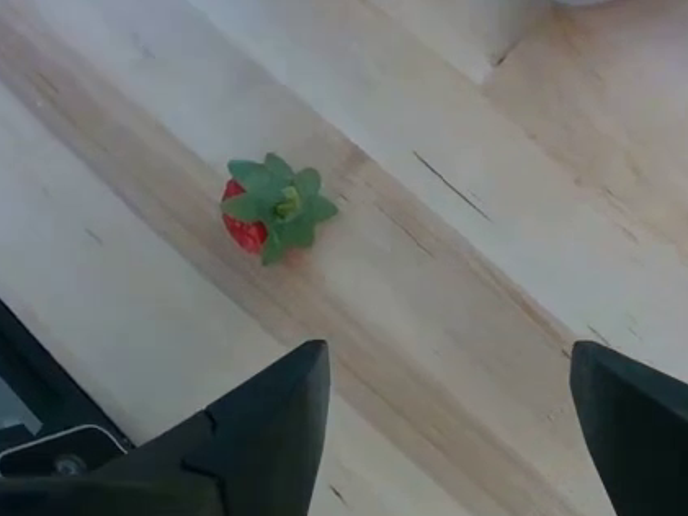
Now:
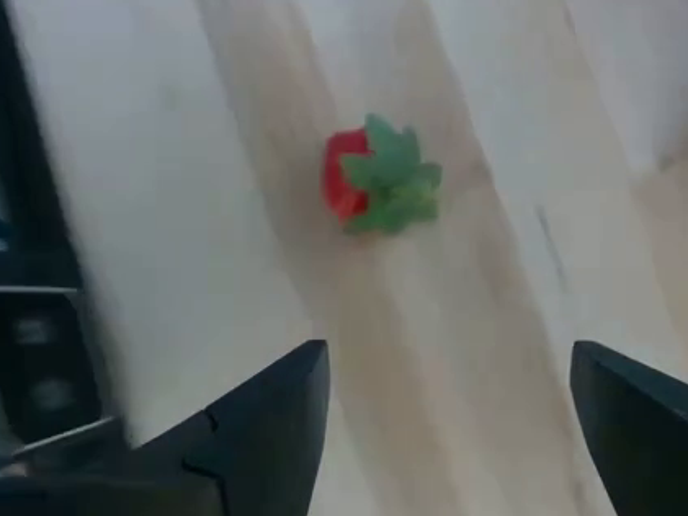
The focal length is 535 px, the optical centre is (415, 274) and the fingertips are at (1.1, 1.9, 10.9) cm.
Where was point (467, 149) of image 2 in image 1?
[337, 146]
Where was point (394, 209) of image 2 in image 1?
[293, 222]
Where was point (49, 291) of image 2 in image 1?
[71, 431]
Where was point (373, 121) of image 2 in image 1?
[233, 166]
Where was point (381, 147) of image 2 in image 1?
[249, 182]
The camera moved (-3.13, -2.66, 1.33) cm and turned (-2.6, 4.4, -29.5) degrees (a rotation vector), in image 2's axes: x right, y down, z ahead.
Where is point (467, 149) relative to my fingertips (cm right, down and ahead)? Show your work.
Same point in image 1: (337, 146)
Lens distortion: small
Corrected for the turn = (337, 146) rotated by (2.6, -4.4, 29.5) degrees = (377, 87)
Parallax in x = 377 - 467 = -90 px
Pixels from centre = 377 - 415 = -38 px
Depth = (focal length * move right - pixels from centre * move ahead) / parallax = (535 * (-3.13) - (-38) * 1.33) / (-90) = (-1674.55 - (-50.54)) / (-90) = -1624.01 / (-90) = 18.0 cm
Right of the camera = (x - centre x) * depth / focal length = (467 - 415) * 18.0 / 535 = 1.7 cm
Down from the camera = (y - centre y) * depth / focal length = (149 - 274) * 18.0 / 535 = -4.2 cm
From the fingertips = (right, down, depth) - fingertips = (1.7, -4.2, 18.0) - (1.1, 1.9, 10.9) = (0.6, -6.1, 7.1) cm
Between the fingers? no
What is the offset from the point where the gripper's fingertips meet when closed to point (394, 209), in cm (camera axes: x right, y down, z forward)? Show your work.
Same point in image 1: (293, 222)
Lens distortion: small
Corrected for the turn = (293, 222) rotated by (2.6, -4.4, 29.5) degrees = (299, 132)
Parallax in x = 299 - 394 = -95 px
Pixels from centre = 299 - 415 = -116 px
Depth = (focal length * move right - pixels from centre * move ahead) / parallax = (535 * (-3.13) - (-116) * 1.33) / (-95) = (-1674.55 - (-154.28)) / (-95) = -1520.27 / (-95) = 16.0 cm
Right of the camera = (x - centre x) * depth / focal length = (394 - 415) * 16.0 / 535 = -0.6 cm
Down from the camera = (y - centre y) * depth / focal length = (209 - 274) * 16.0 / 535 = -1.9 cm
From the fingertips = (right, down, depth) - fingertips = (-0.6, -1.9, 16.0) - (1.1, 1.9, 10.9) = (-1.7, -3.8, 5.1) cm
Between the fingers? no
